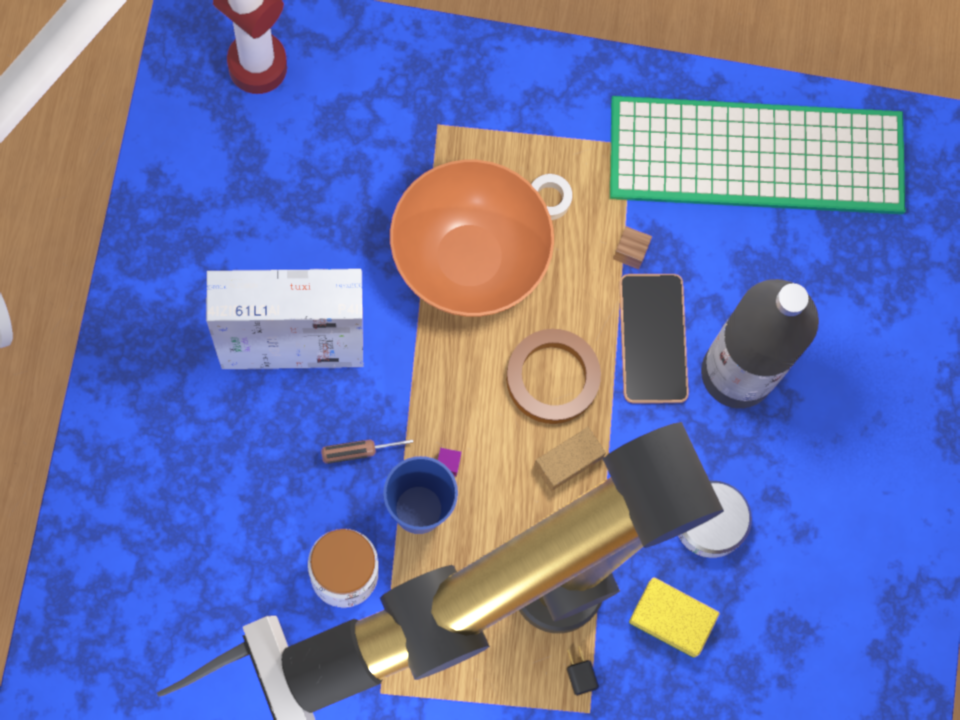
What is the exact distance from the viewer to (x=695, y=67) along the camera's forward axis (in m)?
2.338

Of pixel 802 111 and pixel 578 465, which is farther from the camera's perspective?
pixel 802 111

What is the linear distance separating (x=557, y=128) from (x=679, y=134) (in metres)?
0.148

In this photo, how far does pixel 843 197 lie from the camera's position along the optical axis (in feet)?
7.496

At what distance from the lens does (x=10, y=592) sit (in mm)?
2916

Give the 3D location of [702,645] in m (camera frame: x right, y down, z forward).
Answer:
(0.250, 0.320, 2.127)

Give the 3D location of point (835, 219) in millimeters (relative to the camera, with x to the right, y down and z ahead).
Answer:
(431, -170, 2297)

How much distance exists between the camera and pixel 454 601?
1764 millimetres

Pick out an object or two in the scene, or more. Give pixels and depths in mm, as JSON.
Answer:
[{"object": "bottle", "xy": [759, 343], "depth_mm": 1998}, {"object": "sponge", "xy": [674, 617], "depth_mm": 2133}]

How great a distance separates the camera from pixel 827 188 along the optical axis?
2.287 meters

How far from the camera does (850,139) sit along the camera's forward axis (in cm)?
230.4

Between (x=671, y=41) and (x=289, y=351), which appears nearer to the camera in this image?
(x=289, y=351)

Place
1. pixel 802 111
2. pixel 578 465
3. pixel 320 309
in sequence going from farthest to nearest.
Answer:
pixel 802 111, pixel 578 465, pixel 320 309

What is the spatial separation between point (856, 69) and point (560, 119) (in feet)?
3.506

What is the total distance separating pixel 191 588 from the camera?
7.035ft

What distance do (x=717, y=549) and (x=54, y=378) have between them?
1.286 m

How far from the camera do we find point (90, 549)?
7.052 ft

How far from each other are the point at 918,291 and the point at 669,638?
0.527 meters
